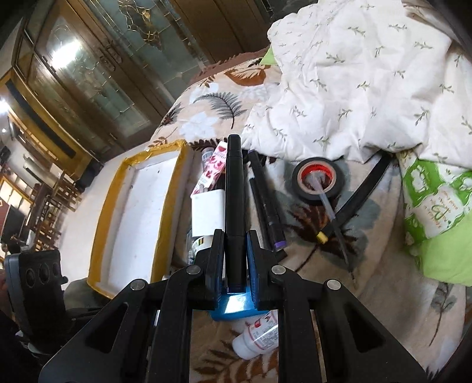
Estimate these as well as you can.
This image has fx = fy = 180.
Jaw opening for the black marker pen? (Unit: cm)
The black marker pen is approximately 1.5 cm in width.
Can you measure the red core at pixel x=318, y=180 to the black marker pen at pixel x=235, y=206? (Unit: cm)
In the real scene, the red core and the black marker pen are separated by 13.2 cm, point to point.
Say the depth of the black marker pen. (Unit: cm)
Along the camera's viewing axis, the black marker pen is 12.8 cm out.
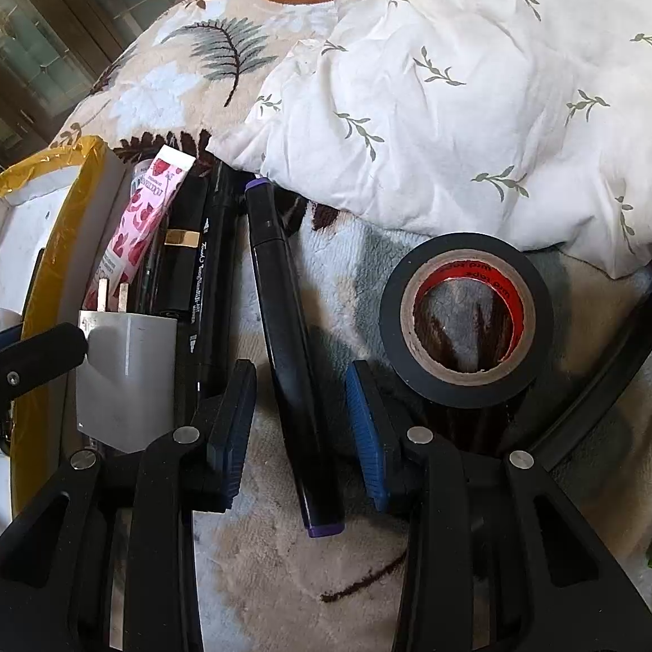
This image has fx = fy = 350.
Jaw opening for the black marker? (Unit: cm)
The black marker is approximately 1.3 cm in width.
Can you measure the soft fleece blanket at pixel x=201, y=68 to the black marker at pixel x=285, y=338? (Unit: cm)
In the real scene, the soft fleece blanket and the black marker are separated by 24.6 cm, point to point.
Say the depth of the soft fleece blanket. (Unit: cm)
Along the camera's viewing axis, the soft fleece blanket is 23.9 cm out.
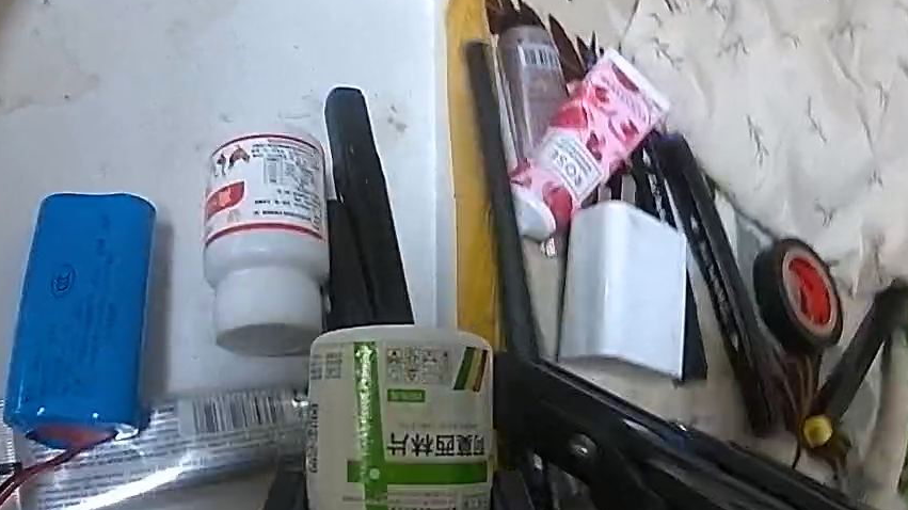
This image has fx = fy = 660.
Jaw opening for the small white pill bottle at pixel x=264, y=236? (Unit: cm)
The small white pill bottle at pixel x=264, y=236 is approximately 3.3 cm in width.
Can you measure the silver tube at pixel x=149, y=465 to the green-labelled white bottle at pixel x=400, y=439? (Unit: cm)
In the real scene, the silver tube and the green-labelled white bottle at pixel x=400, y=439 are separated by 8.7 cm, point to point.
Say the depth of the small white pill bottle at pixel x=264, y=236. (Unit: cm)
Along the camera's viewing axis, the small white pill bottle at pixel x=264, y=236 is 16.7 cm out.
